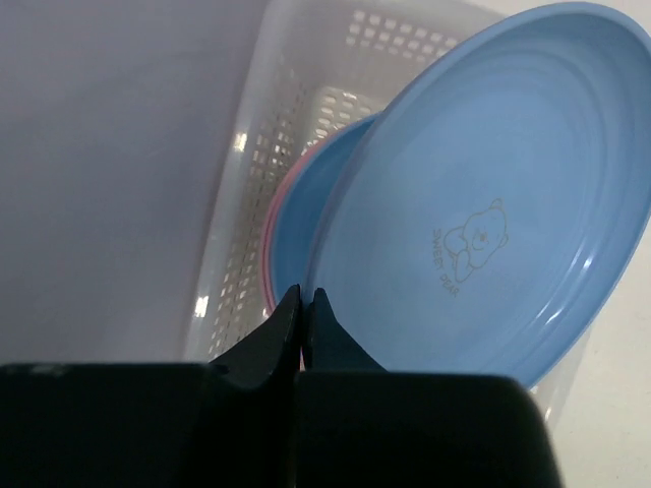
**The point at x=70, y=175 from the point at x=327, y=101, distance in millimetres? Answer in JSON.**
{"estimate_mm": 223}

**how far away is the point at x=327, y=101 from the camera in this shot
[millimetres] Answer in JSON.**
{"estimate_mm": 335}

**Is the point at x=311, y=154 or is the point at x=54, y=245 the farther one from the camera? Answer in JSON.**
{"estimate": "point at x=54, y=245"}

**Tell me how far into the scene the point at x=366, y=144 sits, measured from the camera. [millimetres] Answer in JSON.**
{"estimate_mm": 124}

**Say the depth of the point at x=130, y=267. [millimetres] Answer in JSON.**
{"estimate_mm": 345}

